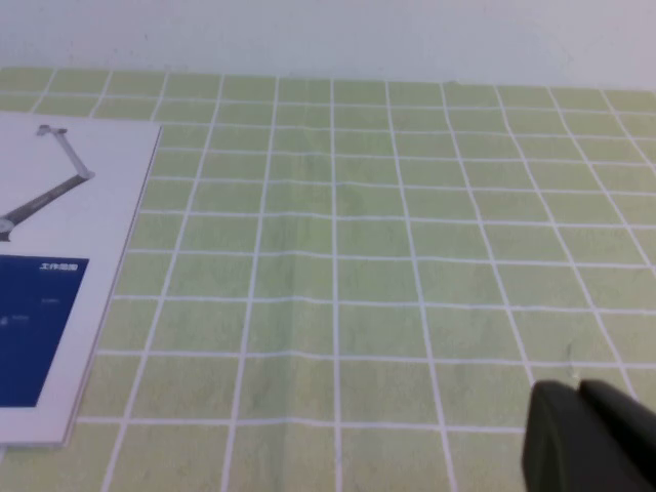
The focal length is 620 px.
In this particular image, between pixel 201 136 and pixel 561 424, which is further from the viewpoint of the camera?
pixel 201 136

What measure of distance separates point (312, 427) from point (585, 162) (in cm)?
31.3

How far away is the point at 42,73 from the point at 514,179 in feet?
1.319

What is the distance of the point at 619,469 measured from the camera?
8.4 centimetres

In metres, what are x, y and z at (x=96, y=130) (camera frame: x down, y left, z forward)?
(-0.096, 0.171, 0.468)

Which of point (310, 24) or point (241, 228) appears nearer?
point (241, 228)

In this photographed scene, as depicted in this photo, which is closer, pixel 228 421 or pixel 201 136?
pixel 228 421

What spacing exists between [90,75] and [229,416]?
379 millimetres

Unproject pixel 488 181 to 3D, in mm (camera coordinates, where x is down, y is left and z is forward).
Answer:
(-55, -116, 444)

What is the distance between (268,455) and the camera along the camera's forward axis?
0.270 m

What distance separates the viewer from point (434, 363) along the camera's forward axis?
1.033ft

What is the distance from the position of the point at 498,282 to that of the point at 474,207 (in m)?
0.074

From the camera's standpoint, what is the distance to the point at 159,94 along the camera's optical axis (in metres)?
0.521

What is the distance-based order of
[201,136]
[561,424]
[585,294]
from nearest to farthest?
[561,424] → [585,294] → [201,136]

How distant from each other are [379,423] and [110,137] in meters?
0.303

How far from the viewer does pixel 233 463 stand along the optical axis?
267 mm

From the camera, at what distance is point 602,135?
0.501 metres

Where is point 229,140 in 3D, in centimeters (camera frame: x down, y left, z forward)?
(-9.0, 7.4, 47.2)

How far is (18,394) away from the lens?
0.286m

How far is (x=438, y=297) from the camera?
35.1 cm

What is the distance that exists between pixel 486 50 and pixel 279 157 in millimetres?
218

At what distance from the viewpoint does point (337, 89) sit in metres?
0.543

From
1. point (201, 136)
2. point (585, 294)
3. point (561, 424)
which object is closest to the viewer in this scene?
point (561, 424)
